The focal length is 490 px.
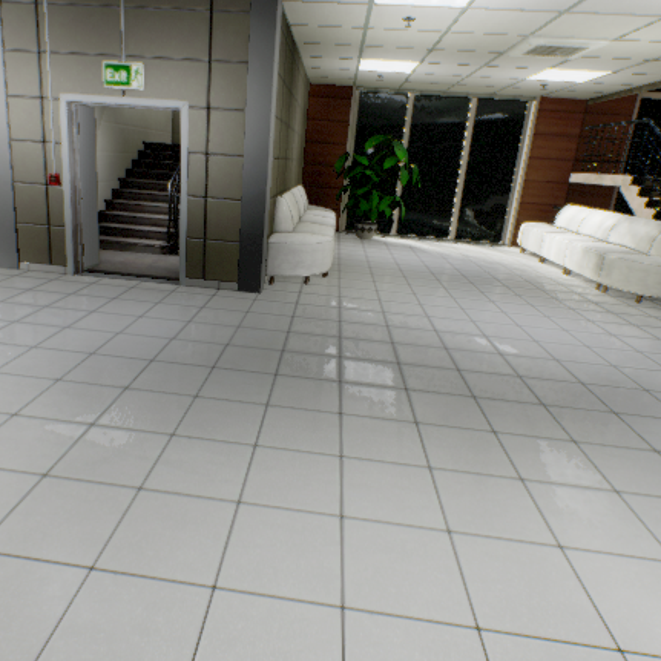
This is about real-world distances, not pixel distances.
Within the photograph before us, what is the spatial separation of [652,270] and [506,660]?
22.3 feet

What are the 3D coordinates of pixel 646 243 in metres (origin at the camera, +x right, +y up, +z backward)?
(4.68, 1.36, -7.85)

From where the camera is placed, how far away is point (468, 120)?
11.1 m

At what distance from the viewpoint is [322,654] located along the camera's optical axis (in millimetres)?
1784

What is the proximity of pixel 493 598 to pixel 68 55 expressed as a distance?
6.29m

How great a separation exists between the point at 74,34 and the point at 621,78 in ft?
27.9

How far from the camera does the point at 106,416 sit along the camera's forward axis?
2983 millimetres

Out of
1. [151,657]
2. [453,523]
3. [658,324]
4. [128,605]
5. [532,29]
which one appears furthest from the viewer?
[658,324]

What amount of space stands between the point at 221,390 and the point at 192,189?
122 inches

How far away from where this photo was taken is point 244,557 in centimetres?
212

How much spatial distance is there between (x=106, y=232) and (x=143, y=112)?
3191 mm

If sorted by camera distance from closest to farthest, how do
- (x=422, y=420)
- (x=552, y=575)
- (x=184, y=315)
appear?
(x=552, y=575) < (x=422, y=420) < (x=184, y=315)

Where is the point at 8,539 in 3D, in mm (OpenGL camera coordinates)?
(-1370, -877, -2011)

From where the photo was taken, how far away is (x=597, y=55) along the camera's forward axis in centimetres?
698

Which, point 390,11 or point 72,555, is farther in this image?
point 390,11

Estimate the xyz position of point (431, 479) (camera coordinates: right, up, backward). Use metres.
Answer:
(0.53, -0.80, -2.82)

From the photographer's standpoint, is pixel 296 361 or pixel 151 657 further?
pixel 296 361

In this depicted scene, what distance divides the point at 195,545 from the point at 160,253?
245 inches

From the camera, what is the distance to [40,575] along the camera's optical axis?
6.16ft

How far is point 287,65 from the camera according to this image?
6449 millimetres

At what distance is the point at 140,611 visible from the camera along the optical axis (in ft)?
5.95

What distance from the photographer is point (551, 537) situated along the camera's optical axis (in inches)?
99.1
